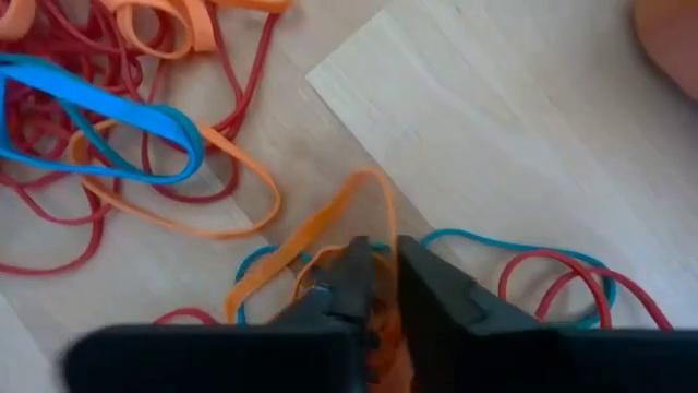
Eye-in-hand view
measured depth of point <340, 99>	13 centimetres.
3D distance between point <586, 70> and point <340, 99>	8 centimetres.
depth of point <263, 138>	13 centimetres.
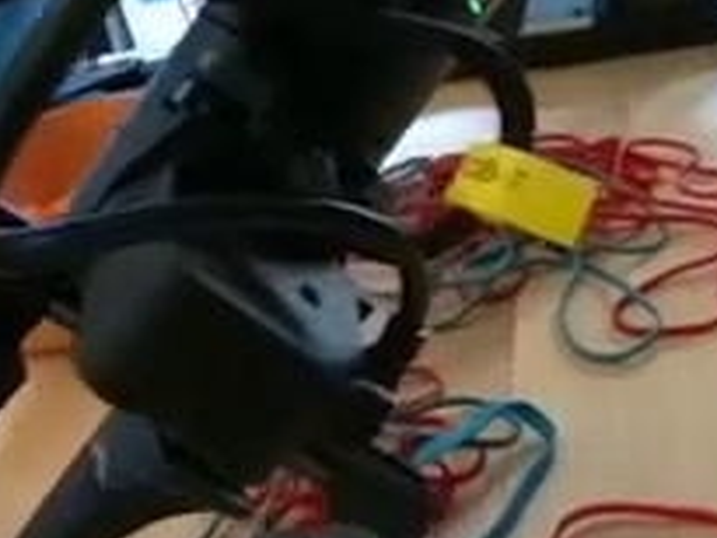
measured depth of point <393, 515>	28 centimetres.
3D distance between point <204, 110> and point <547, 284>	23 centimetres.
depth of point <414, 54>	25 centimetres.
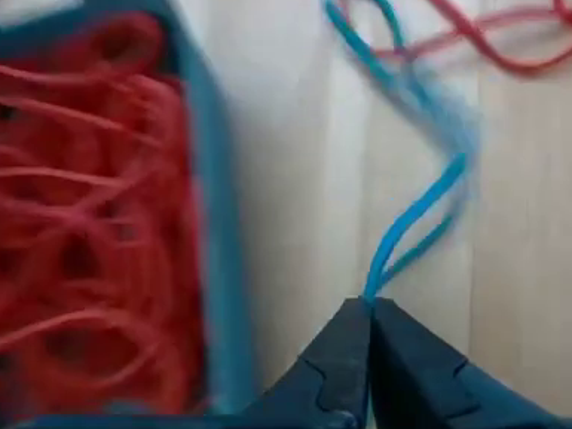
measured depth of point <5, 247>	14 centimetres.
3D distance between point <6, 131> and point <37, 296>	5 centimetres.
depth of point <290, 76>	16 centimetres.
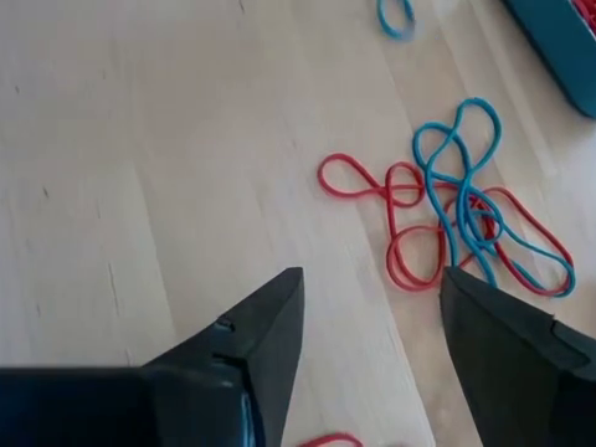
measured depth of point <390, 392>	18 centimetres.
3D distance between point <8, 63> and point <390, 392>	22 centimetres.
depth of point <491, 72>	25 centimetres.
